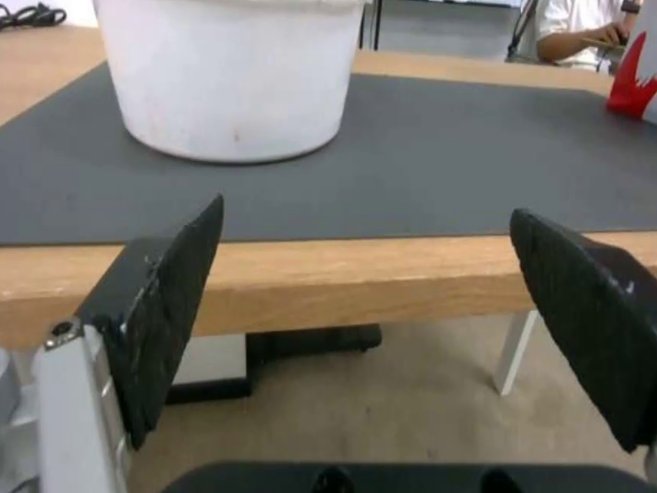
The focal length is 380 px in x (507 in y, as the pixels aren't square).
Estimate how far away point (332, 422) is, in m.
1.079
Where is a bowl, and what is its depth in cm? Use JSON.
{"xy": [226, 64], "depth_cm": 25.1}
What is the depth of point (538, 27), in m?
2.026
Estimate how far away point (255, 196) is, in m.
0.261
